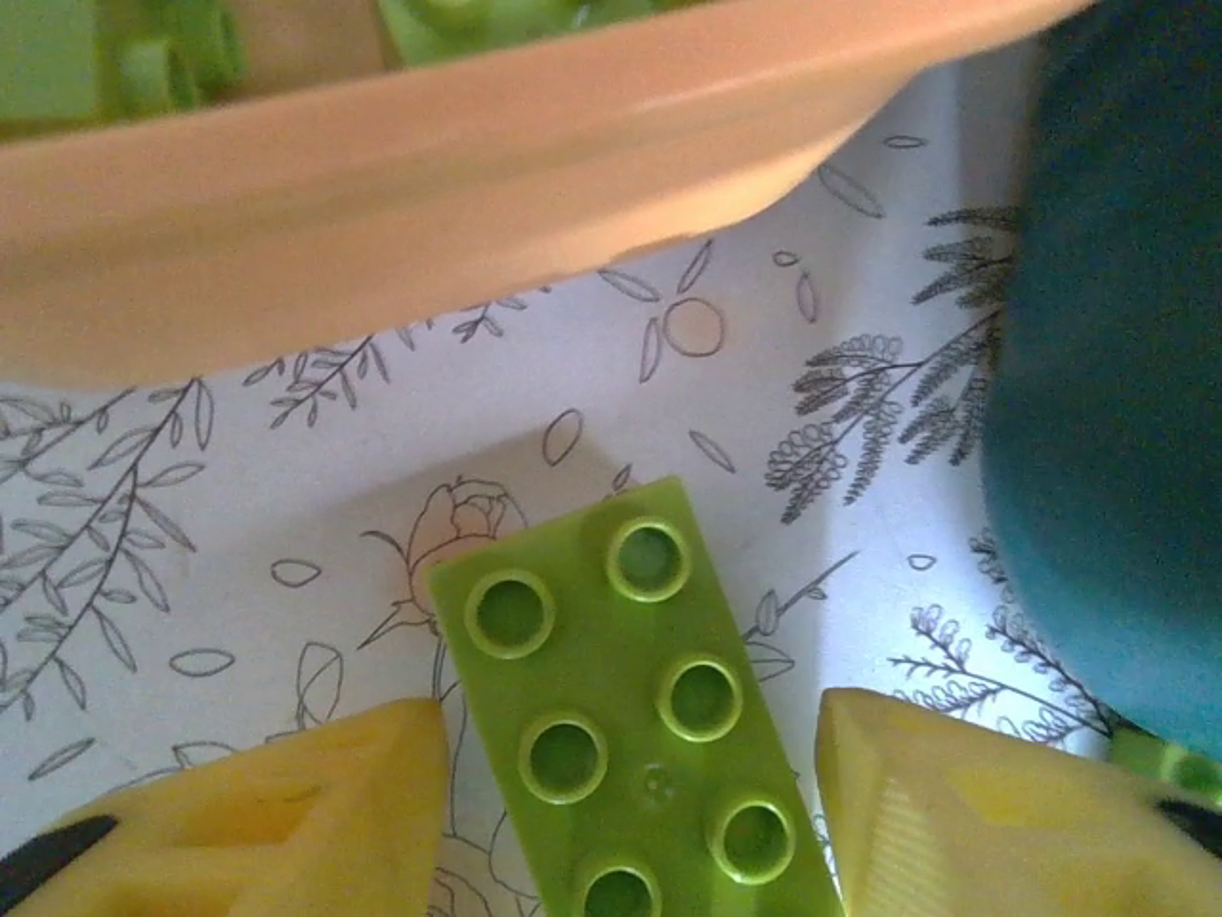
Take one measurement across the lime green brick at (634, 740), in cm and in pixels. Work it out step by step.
Actual span: about 3.1 cm
Edges: (501, 790), (760, 693)
Apparent span = sqrt((760 - 501)^2 + (790 - 693)^2) = 277 px
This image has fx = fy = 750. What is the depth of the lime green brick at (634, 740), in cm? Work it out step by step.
Depth = focal length * actual span / apparent span = 750 * 3.1 / 277 = 8.4 cm
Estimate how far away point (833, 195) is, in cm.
11.7
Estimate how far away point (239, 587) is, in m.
0.095
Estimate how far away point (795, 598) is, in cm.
10.7
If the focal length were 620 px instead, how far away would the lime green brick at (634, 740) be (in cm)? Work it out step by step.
Depth = focal length * actual span / apparent span = 620 * 3.1 / 277 = 6.9 cm
